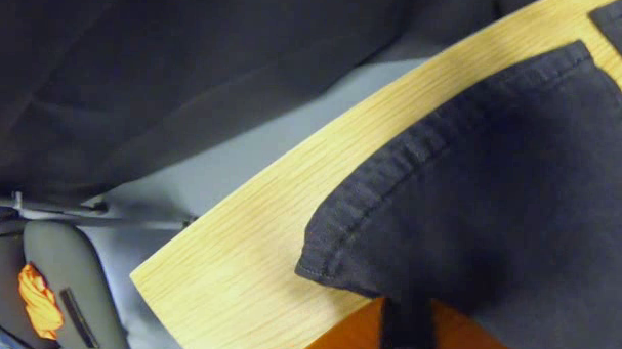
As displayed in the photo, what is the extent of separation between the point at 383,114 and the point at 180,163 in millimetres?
1152

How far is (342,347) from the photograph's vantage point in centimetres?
10.2

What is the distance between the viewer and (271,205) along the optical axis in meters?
0.171

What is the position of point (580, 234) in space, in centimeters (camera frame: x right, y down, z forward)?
(13.7, 3.9, 12.6)

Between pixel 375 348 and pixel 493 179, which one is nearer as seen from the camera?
pixel 375 348

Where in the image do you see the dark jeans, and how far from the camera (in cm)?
(552,201), 13.2 cm

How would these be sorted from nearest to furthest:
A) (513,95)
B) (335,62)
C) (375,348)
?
(375,348) < (513,95) < (335,62)

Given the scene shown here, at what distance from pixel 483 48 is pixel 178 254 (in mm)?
220

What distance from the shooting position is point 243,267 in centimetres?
17.3

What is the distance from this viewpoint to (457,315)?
4.52 inches

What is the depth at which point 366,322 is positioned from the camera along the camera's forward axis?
118 millimetres

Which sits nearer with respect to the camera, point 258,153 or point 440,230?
point 440,230

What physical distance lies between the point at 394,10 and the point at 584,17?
1.982ft

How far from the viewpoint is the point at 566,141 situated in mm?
132

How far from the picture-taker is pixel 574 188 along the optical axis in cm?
12.9

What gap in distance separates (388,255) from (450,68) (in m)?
0.115

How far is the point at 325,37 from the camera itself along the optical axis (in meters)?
0.671

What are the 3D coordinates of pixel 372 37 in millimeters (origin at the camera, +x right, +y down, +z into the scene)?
(132, -379, 724)
